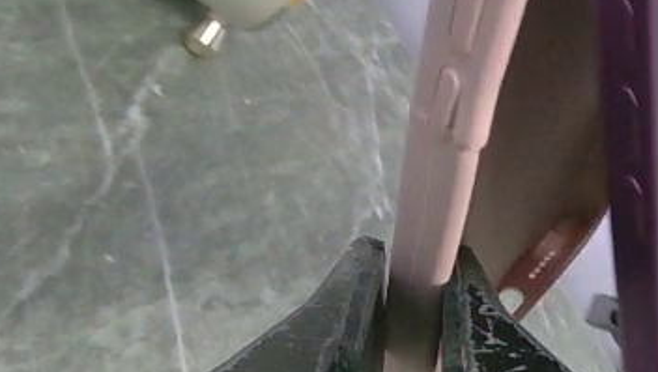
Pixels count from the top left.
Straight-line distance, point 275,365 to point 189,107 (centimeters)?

Best guess: 49.1 cm.

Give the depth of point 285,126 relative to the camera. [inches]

It's roughly 24.6 in from the lens.

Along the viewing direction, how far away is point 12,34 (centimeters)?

About 50.3 cm.

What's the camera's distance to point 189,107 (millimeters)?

Approximately 568 mm.

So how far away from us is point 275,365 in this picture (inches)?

Estimated at 3.6 in.

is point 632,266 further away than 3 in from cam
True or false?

true

